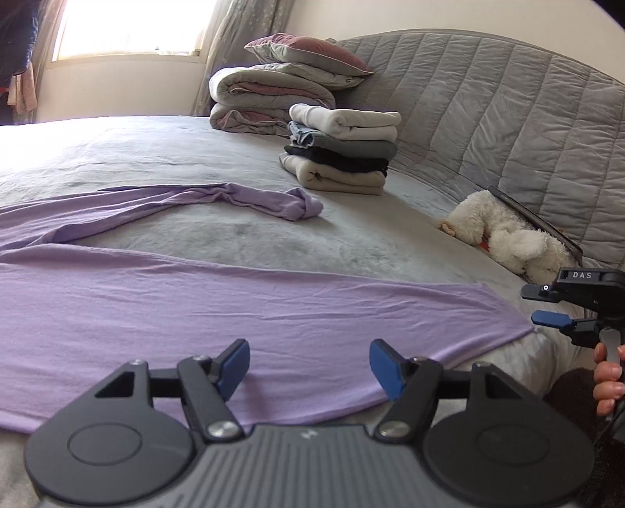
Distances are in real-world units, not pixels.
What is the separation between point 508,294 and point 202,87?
2.496 meters

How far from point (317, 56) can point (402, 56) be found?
1.197 ft

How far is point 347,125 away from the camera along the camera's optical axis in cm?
48.2

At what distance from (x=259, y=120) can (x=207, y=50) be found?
169.1 cm

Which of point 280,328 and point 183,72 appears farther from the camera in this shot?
point 183,72

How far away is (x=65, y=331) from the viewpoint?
0.449 feet

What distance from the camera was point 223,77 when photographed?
0.879m

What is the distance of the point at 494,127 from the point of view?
634mm

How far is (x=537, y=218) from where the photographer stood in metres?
0.422

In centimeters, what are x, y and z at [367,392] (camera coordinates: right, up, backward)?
(3.6, -7.2, -16.5)

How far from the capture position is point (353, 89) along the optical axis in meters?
1.136

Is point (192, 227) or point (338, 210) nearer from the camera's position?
point (192, 227)

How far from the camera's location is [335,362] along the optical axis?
183 mm

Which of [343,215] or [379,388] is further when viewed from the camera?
[343,215]

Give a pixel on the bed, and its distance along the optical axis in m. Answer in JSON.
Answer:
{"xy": [352, 235], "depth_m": 0.373}

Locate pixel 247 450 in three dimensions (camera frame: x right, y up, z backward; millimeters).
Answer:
(-13, -37, -53)

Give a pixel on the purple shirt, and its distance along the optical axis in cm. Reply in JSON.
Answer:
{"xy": [242, 313], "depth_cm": 20.2}

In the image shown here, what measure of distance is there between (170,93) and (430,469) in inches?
108.45

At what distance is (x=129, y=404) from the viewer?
0.062 meters
